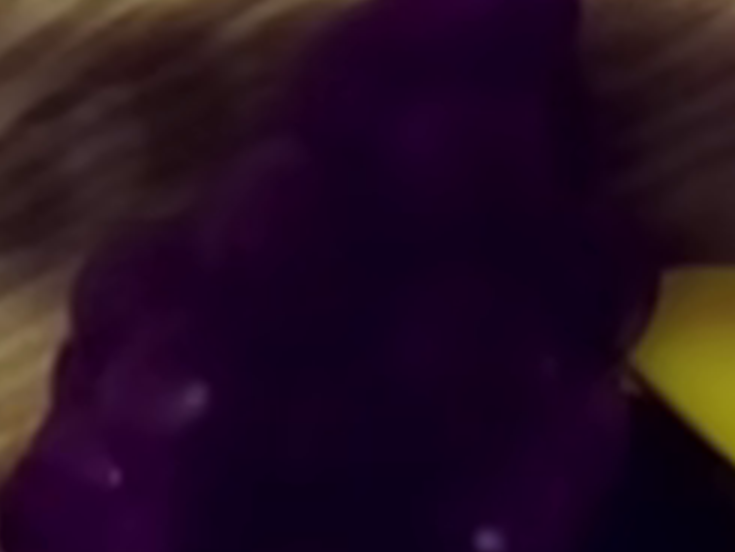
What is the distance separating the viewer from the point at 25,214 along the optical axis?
0.496 ft

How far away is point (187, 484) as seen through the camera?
0.339 feet

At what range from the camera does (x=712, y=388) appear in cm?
12.1

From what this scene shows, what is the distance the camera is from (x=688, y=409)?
122mm

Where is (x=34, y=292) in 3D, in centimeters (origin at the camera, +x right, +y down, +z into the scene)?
(-4.5, 0.2, 15.5)

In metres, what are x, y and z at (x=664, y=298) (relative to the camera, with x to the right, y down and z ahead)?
(0.034, 0.003, 0.129)

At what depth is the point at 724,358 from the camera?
121 millimetres

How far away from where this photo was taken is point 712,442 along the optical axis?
11.8 cm

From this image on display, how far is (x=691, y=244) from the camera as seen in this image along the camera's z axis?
145 millimetres

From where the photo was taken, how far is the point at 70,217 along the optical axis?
15.1 centimetres

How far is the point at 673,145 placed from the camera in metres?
0.142
